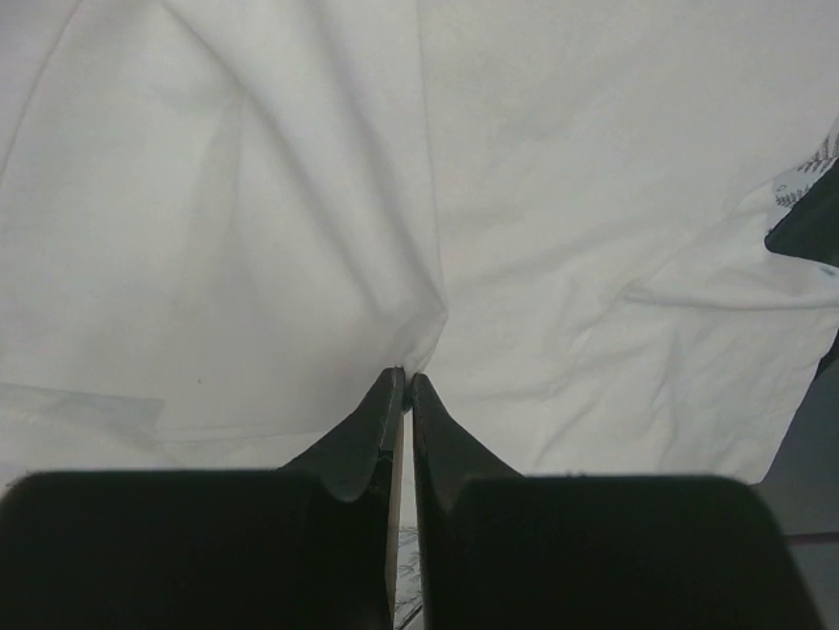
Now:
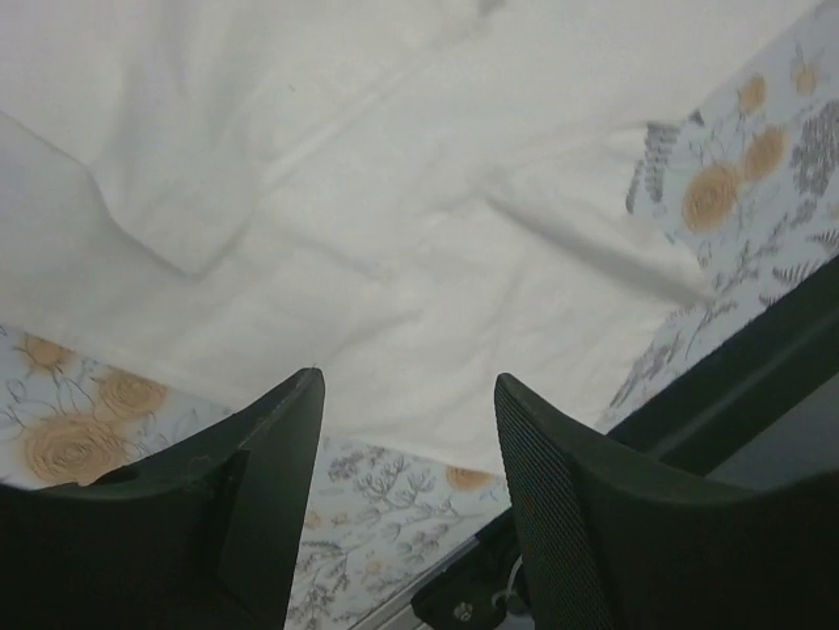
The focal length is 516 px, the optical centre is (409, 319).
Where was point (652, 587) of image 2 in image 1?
on the gripper
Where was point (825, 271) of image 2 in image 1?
out of view
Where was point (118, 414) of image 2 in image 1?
hidden
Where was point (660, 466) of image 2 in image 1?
on the gripper
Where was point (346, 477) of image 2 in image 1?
hidden
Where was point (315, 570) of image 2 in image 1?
hidden
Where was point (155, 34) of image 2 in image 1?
out of view
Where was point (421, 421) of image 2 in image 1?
hidden
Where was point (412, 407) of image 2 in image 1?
hidden
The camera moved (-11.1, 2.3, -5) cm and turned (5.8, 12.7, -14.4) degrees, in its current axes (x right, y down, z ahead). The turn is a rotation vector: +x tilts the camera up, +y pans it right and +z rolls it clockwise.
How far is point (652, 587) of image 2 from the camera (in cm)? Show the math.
Match in image 1: it moves with the camera, so can't triangulate
Estimated depth ≈ 5.8 cm
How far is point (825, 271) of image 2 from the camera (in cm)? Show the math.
Match in image 1: out of view, so can't triangulate
Estimated depth ≈ 36.5 cm
